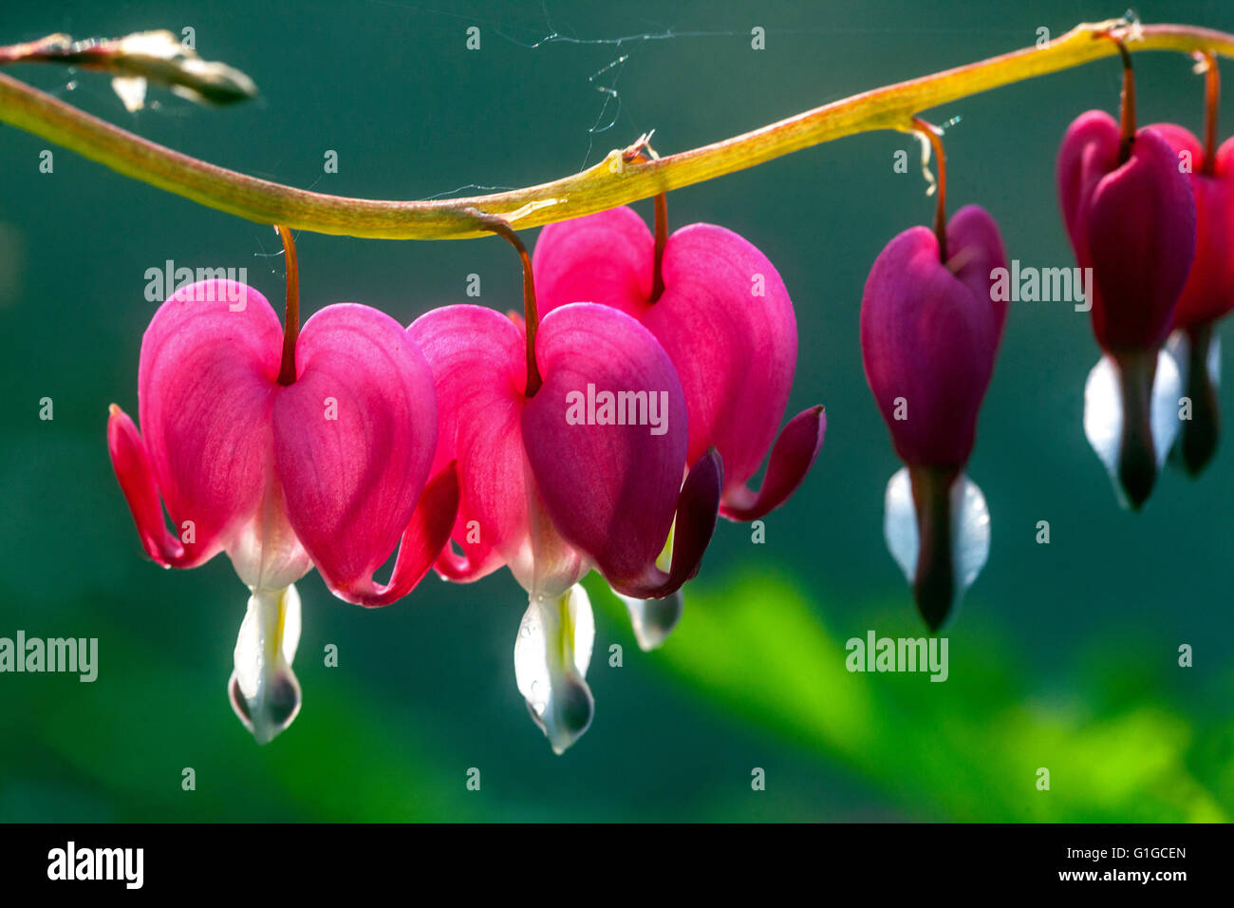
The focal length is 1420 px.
Depth estimate for the bleeding heart flower located at (282, 463), please.
approximately 8.2 centimetres

Estimate how far from the lens the curved pink petal tip located at (146, 496) is.
approximately 8.5 centimetres

Depth of the dark pink flower bud located at (936, 394) from the viewer?
approximately 9.1 centimetres

